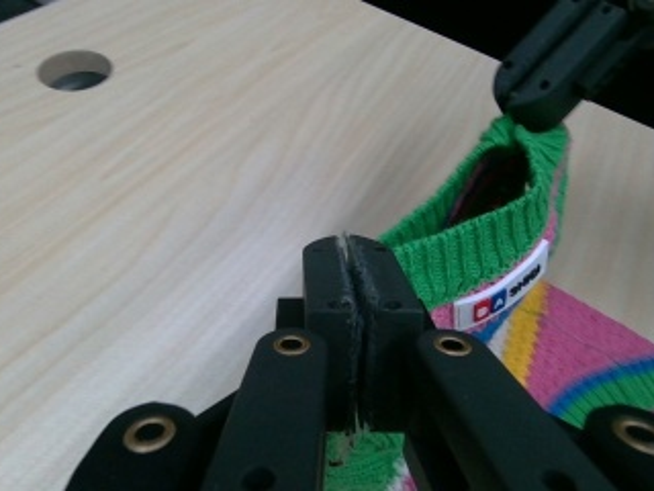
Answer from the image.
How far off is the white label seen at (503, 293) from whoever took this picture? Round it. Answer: 14 cm
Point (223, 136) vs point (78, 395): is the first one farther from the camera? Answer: Yes
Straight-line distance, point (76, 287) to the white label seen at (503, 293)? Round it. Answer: 19 cm
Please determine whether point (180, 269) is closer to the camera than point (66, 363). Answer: No
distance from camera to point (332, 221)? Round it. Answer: 27 cm
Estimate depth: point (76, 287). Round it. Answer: 21 cm
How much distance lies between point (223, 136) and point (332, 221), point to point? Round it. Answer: 10 cm
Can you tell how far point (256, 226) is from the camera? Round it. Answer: 25 cm
